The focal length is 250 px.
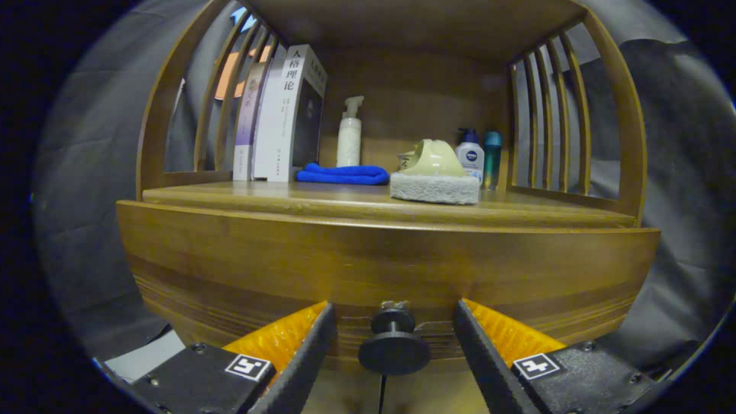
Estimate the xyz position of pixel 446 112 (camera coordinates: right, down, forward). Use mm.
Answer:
(164, -238, 482)

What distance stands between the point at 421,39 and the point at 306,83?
0.28 m

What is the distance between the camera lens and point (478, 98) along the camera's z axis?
470 mm

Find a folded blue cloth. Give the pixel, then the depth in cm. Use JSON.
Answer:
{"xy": [344, 175], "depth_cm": 37.5}

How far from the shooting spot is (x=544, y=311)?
151mm

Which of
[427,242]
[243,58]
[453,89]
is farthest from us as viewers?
[453,89]

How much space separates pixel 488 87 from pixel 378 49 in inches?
10.75

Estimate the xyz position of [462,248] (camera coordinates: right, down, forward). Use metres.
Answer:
(0.058, 0.030, 0.145)

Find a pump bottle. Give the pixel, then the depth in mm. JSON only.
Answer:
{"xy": [349, 132], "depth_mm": 458}

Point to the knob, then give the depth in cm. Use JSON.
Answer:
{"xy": [395, 349], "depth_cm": 11.4}

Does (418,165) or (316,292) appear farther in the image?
(418,165)

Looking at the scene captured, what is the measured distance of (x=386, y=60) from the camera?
47.4 centimetres

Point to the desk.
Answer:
(223, 194)

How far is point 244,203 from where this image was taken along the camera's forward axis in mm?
164

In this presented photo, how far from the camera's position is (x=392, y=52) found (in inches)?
18.46

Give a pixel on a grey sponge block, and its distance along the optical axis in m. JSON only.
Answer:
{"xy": [434, 188], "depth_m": 0.173}

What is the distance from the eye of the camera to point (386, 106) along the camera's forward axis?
0.49 meters

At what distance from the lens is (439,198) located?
0.17m

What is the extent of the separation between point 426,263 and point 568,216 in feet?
0.40

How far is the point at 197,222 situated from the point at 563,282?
0.967 feet

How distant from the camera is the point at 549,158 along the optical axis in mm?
331

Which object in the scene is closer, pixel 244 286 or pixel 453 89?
pixel 244 286

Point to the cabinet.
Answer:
[617,161]
